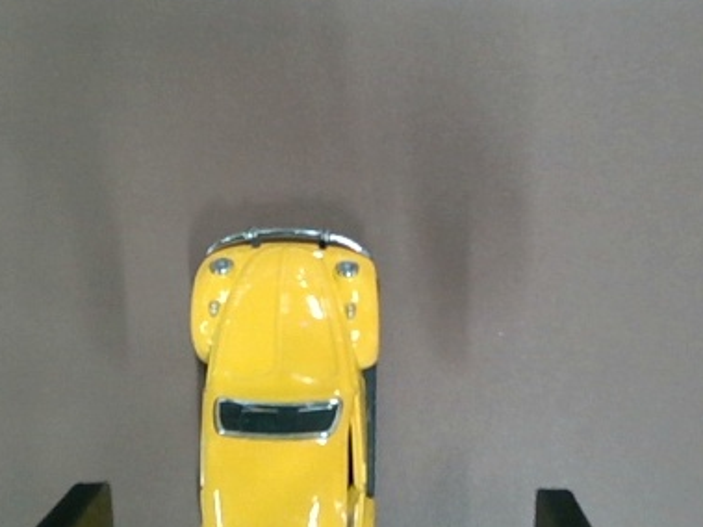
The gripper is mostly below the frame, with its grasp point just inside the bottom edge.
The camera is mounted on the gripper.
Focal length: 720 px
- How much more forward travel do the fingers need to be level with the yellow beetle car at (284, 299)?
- Something like 0.5 inches.
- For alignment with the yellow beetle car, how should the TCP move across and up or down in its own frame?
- Just 0.4 inches to the left and 1.8 inches up.
